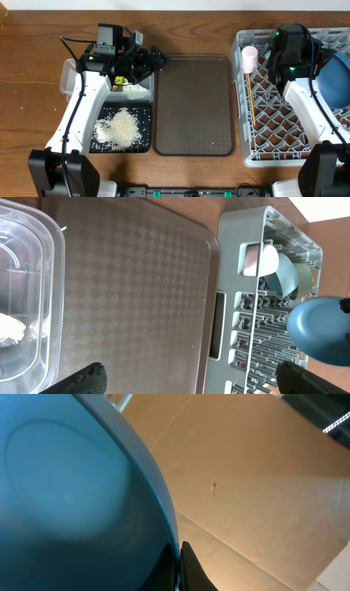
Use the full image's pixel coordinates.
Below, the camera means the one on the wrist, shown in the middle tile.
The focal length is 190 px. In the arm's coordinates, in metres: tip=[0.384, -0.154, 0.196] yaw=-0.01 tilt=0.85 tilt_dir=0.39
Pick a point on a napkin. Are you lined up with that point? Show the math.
Napkin: pixel (11, 330)
Spot straight below the gripper: (70, 312)
Gap right in the picture: about -0.055 m
Gap up in the picture: about -0.008 m
Picture right, in the arm's axes = (cos(yaw), sin(yaw)) = (cos(-0.01), sin(-0.01)) = (1.000, -0.010)
Picture up, in the arm's axes = (-sin(yaw), cos(yaw)) = (0.010, 1.000)
Move = gap right * picture right + gap up * picture up = -0.055 * (1.000, -0.010) + (-0.008) * (0.010, 1.000) = (-0.055, -0.007) m
Target = tip + move = (0.384, -0.154) + (-0.055, -0.007) = (0.329, -0.161) m
Distance to move = sqrt((-0.055)^2 + (-0.007)^2) = 0.055 m
Lined up (within 0.02 m)? 0.055 >= 0.02, so no
